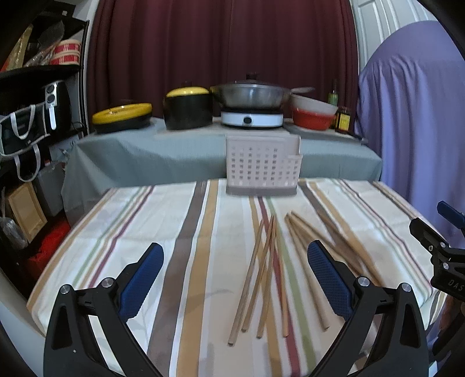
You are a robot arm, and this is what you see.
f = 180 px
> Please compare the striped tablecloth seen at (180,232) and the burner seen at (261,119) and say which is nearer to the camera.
The striped tablecloth
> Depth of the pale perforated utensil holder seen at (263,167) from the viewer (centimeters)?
Approx. 40.8 centimeters
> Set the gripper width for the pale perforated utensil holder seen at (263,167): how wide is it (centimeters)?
Approx. 18.2 centimeters
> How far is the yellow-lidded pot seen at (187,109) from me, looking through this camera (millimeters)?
Approx. 605 millimeters
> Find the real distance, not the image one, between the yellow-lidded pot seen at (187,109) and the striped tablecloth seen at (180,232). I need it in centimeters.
Approx. 49.3 centimeters
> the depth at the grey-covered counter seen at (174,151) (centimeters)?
Approx. 55.6 centimeters
